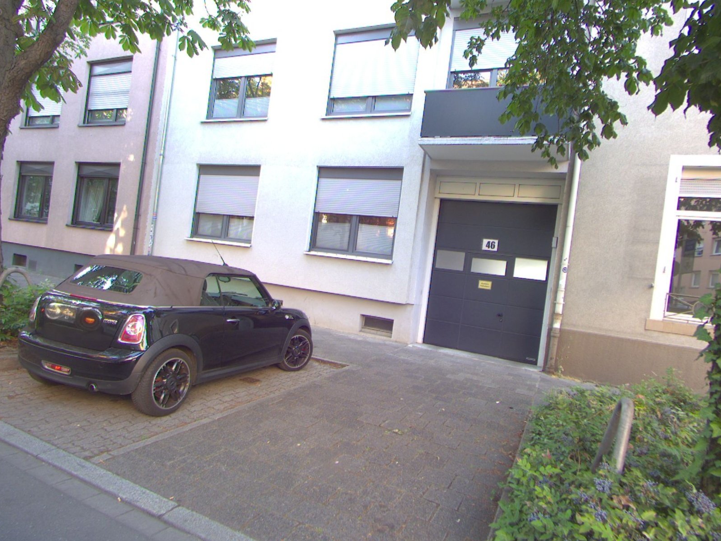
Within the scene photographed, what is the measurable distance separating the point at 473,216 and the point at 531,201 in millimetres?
1181

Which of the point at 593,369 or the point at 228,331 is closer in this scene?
the point at 228,331

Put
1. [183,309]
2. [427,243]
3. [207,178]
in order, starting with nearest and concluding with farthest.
1. [183,309]
2. [427,243]
3. [207,178]

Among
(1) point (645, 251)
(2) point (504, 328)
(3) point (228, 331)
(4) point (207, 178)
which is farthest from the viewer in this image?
(4) point (207, 178)

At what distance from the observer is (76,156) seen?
1403 cm

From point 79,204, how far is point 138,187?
2.92m

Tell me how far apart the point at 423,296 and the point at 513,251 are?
2.04m

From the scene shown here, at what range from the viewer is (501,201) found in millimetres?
8914

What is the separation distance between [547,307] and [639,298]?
61.0 inches

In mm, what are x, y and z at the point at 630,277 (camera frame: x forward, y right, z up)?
(7441, 4566, -115)

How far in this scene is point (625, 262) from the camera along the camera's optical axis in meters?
7.48

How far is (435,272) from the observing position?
9.55 metres

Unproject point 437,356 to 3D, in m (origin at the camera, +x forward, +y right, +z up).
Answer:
(8.33, 1.45, -1.56)

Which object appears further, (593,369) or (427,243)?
(427,243)

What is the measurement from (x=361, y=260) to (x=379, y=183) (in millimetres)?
1635

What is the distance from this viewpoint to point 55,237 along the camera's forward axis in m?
14.2

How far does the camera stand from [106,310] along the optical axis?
156 inches

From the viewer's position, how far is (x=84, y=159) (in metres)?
13.8

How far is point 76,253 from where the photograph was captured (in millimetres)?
13721

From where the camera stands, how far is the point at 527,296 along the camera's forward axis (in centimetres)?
874

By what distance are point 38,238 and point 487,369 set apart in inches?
577

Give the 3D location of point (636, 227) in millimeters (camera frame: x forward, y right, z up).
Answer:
(7437, 4661, 685)

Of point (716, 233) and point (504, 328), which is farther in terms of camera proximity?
point (716, 233)
